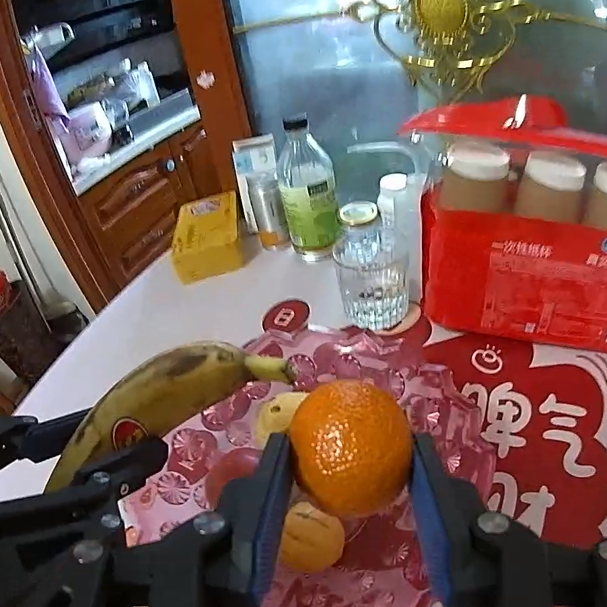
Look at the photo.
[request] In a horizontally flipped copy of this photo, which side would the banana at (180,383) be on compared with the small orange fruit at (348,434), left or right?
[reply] right
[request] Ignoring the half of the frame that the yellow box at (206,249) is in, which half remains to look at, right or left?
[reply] right
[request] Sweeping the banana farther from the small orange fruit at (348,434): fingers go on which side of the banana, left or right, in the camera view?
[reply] right
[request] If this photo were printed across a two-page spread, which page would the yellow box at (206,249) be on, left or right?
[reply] left
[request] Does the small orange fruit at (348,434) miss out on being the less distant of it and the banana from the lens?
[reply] no
